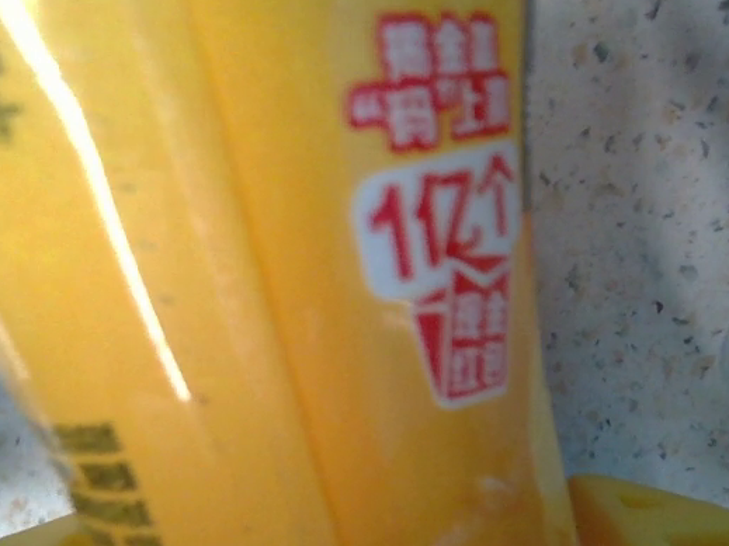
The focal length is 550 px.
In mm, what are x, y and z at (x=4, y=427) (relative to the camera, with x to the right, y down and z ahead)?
(-67, 29, 105)

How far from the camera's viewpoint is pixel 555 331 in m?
0.100

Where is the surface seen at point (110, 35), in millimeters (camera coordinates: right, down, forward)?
(-18, -17, 40)

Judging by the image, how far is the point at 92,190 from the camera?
4.2 cm

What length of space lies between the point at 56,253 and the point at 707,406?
11.4cm

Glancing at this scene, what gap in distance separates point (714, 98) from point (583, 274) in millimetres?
36

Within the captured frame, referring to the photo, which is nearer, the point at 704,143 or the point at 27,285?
the point at 27,285

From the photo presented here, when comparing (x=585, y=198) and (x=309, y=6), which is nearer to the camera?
(x=309, y=6)

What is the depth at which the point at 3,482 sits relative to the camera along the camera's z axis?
0.108m

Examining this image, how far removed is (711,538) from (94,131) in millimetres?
82

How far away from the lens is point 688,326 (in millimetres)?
100

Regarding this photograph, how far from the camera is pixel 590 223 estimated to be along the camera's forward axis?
95mm

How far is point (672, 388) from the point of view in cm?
10.3

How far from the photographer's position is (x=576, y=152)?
92 millimetres

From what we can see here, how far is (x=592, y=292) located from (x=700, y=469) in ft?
0.156

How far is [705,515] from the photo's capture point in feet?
0.222

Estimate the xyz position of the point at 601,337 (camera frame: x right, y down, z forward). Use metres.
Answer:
(0.045, 0.012, 0.101)

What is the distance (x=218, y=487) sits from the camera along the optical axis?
0.048m

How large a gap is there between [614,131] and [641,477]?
0.070 m

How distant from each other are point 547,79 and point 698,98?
26 millimetres

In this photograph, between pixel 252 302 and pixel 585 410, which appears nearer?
pixel 252 302
